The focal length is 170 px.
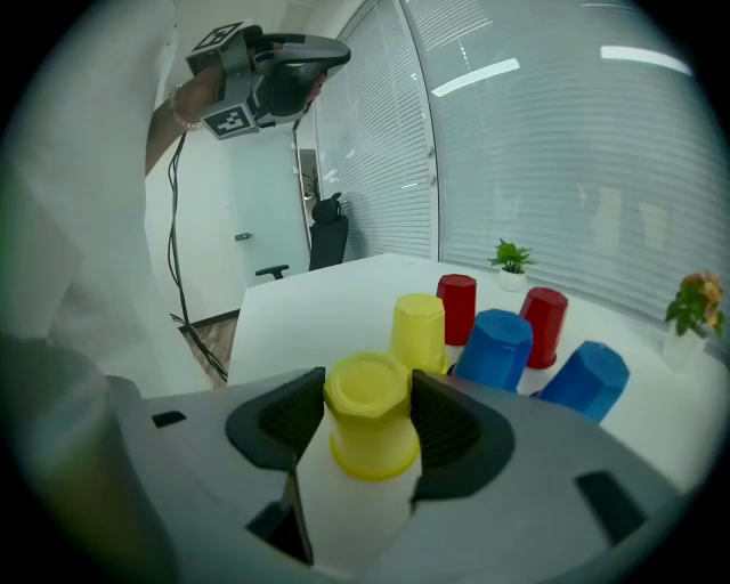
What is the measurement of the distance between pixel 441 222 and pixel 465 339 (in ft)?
1.474

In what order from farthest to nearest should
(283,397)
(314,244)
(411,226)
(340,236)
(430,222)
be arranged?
(314,244)
(340,236)
(411,226)
(430,222)
(283,397)

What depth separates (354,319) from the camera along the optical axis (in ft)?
0.933

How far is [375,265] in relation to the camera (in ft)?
1.935

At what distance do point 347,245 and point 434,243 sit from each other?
2.432 ft

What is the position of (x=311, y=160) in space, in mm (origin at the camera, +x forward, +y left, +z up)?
(1858, 716, 1697)

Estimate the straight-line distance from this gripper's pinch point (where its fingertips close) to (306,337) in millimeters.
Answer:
169

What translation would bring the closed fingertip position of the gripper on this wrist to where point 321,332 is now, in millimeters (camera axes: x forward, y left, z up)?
(154, 65, -10)

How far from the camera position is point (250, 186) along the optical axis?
163.8 centimetres

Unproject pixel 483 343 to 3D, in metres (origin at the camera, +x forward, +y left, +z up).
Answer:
(0.107, -0.082, -0.037)

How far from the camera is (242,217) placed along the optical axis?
169.0 centimetres

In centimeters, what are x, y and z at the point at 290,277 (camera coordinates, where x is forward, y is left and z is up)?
(56.3, 26.5, 4.9)

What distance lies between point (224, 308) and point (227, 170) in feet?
5.618

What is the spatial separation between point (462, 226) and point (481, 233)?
0.215ft

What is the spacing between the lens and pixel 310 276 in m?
0.548

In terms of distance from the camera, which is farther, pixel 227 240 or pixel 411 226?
pixel 227 240

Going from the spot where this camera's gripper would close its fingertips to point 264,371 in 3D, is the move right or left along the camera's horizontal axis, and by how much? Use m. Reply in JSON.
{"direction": "left", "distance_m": 0.124}

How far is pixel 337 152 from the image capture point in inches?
36.73

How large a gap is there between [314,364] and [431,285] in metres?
0.297

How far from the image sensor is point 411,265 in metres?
0.553

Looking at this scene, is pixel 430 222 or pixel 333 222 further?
pixel 333 222

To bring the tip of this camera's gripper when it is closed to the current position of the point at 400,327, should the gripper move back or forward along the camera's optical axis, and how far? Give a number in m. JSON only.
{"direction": "forward", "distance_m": 0.043}

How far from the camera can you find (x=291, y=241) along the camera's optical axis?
2.033 m

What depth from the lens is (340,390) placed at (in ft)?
0.268

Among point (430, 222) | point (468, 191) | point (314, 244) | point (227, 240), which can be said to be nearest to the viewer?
point (468, 191)

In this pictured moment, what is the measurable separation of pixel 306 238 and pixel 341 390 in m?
2.289

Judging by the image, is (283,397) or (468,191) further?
(468,191)
